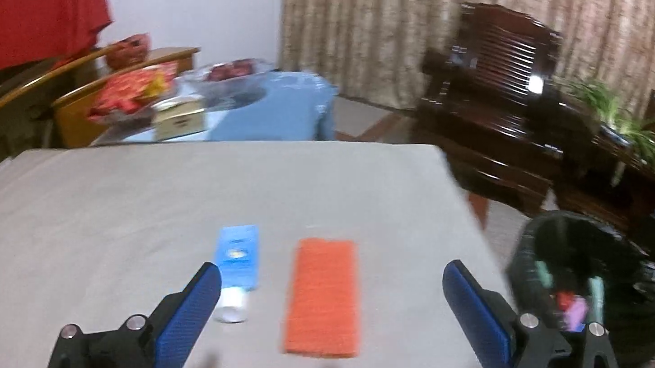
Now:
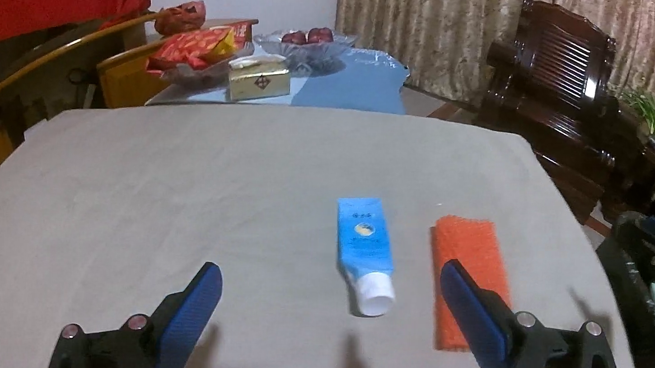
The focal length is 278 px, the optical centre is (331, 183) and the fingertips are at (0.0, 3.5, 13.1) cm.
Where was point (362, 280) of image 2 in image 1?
[220, 294]
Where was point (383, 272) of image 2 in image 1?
[239, 288]
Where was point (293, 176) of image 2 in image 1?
[193, 209]
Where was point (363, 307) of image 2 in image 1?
[220, 316]
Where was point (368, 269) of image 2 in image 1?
[230, 286]
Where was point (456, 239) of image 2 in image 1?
[313, 258]
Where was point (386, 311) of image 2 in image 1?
[240, 319]
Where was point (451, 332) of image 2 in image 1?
[296, 338]
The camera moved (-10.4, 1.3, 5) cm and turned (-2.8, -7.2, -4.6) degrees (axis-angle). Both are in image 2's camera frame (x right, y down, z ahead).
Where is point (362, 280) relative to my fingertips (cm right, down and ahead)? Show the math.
Match in image 1: (220, 294)
Lens distortion: too large to triangulate
Depth by eye ≈ 19.7 cm
Right of the camera ≈ 2.3 cm
Down from the camera ≈ 7.2 cm
From the fingertips = (right, down, depth) - fingertips = (2.3, 7.2, 19.7) - (0.0, 3.5, 13.1) = (2.3, 3.7, 6.6) cm
Is that point where the fingertips would close? no
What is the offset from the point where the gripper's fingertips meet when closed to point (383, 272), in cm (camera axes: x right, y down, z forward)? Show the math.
Match in image 1: (239, 288)
Lens distortion: too large to triangulate
Depth by eye ≈ 20.3 cm
Right of the camera ≈ 4.0 cm
Down from the camera ≈ 6.8 cm
From the fingertips = (right, down, depth) - fingertips = (4.0, 6.8, 20.3) - (0.0, 3.5, 13.1) = (4.0, 3.3, 7.2) cm
Is that point where the fingertips would close? no
